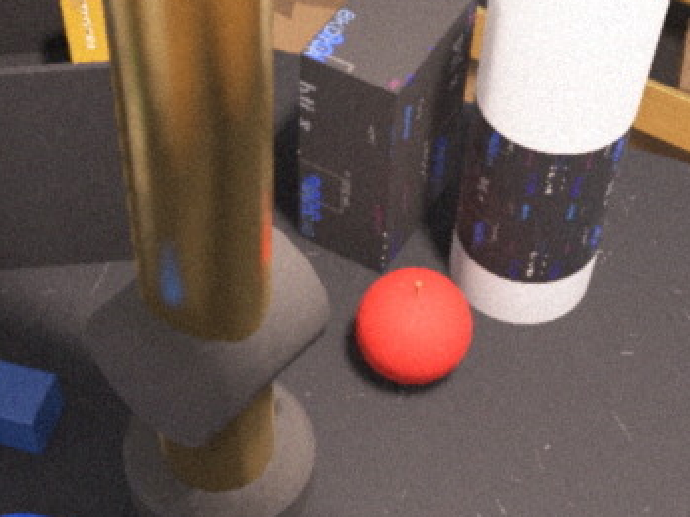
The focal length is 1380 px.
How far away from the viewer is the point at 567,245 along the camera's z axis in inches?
31.66

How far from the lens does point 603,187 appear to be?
77.7 centimetres

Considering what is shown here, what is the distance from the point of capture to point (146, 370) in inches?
25.19

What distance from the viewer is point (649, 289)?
2.887ft

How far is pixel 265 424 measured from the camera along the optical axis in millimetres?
717

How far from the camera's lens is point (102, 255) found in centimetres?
87.4

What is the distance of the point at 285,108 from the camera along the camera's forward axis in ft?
3.179

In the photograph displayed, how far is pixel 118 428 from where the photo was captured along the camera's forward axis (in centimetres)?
80.5

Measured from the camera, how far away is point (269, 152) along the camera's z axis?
55.9 cm
